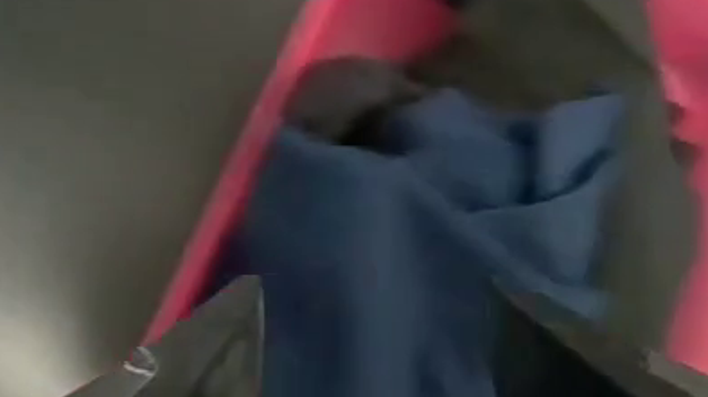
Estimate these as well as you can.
(1) Distance of the spot at pixel (106, 78) from the lens? Round it.
Solution: ~22 centimeters
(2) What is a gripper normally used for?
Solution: Grasping and holding things.
(3) Do you think the spot at pixel (473, 194) or the spot at pixel (203, 112) is closer to the camera?
Solution: the spot at pixel (473, 194)
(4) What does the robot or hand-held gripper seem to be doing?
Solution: It seems to be picking up or putting down a piece of cloth.
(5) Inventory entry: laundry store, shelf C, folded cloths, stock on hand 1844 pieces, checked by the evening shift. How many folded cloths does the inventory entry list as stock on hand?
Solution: The entry lists 1844 pieces in stock.
(6) Say the depth of the spot at pixel (514, 238). Round it.
Solution: ~15 centimeters
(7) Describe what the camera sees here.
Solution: A blurry close-up shows a piece of dark blue fabric bunched up between bright pinkish-red edges that look like the sides of a container. Grey surfaces surround it, and parts of a gripper show along the bottom of the view.
(8) I need to know: is the navy towel at (389, 247) over 6 centimeters from the camera? (yes/no)
Solution: yes
